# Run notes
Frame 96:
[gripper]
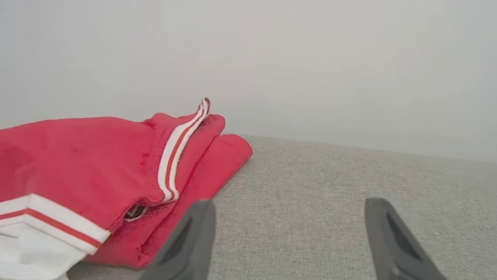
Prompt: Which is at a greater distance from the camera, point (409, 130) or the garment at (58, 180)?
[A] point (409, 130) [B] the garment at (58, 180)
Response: A

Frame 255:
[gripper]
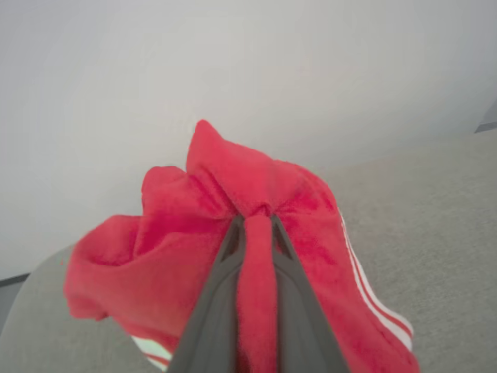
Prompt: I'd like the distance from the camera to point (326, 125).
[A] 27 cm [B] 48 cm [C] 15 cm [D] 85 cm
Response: B

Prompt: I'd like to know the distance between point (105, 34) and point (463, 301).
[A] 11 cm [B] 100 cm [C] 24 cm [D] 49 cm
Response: D

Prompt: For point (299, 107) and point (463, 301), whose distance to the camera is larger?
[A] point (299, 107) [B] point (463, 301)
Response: A

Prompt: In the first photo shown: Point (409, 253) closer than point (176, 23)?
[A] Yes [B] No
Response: A

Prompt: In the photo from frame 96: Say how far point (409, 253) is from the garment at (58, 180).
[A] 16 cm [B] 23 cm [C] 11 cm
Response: B

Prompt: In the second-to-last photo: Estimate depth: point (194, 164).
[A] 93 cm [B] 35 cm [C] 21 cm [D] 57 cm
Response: B

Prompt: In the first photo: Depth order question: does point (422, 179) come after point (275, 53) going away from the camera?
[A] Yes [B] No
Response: B

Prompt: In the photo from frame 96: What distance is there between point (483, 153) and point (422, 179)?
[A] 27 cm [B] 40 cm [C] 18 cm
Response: B

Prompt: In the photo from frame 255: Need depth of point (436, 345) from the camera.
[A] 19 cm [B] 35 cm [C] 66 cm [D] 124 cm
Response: A

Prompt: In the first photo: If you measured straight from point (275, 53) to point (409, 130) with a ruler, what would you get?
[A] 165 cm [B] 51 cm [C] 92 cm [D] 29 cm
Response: D

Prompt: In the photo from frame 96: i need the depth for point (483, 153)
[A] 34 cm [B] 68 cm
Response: B

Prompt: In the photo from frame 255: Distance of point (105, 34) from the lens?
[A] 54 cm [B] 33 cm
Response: B

